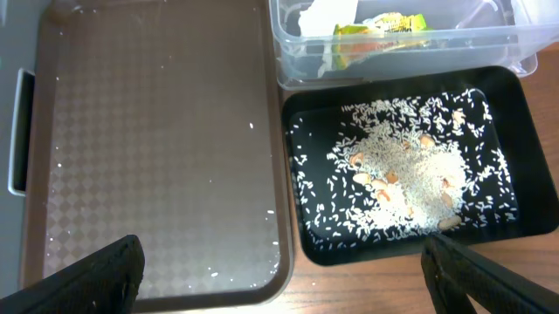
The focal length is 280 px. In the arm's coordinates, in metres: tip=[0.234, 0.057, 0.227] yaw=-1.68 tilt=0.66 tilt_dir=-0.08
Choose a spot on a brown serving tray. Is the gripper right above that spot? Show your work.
Brown serving tray: at (158, 160)
Where the gripper would land: (282, 232)
Gap right in the picture: about -0.150 m
Gap up in the picture: about 0.083 m
Picture right, in the arm's axes = (cos(yaw), sin(yaw)) = (cos(-1.68), sin(-1.68)) = (-0.109, -0.994)
Picture up, in the arm's axes = (-sin(yaw), cos(yaw)) = (0.994, -0.109)
Move = gap right * picture right + gap up * picture up = -0.150 * (-0.109, -0.994) + 0.083 * (0.994, -0.109) = (0.099, 0.140) m
Goal = tip + move = (0.234, 0.057) + (0.099, 0.140) = (0.333, 0.197) m
Distance to move = sqrt(0.099^2 + 0.140^2) = 0.171 m
Lined up (within 0.02 m)? 0.171 >= 0.02, so no
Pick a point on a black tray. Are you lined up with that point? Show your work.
Black tray: at (493, 79)
Where the gripper would land: (282, 232)
Gap right in the picture: about 0.249 m
Gap up in the picture: about 0.177 m
Picture right, in the arm's axes = (cos(yaw), sin(yaw)) = (cos(-1.68), sin(-1.68)) = (-0.109, -0.994)
Picture up, in the arm's axes = (-sin(yaw), cos(yaw)) = (0.994, -0.109)
Move = gap right * picture right + gap up * picture up = 0.249 * (-0.109, -0.994) + 0.177 * (0.994, -0.109) = (0.149, -0.267) m
Goal = tip + move = (0.234, 0.057) + (0.149, -0.267) = (0.383, -0.210) m
Distance to move = sqrt(0.149^2 + (-0.267)^2) = 0.306 m
Lined up (within 0.02 m)? 0.306 >= 0.02, so no
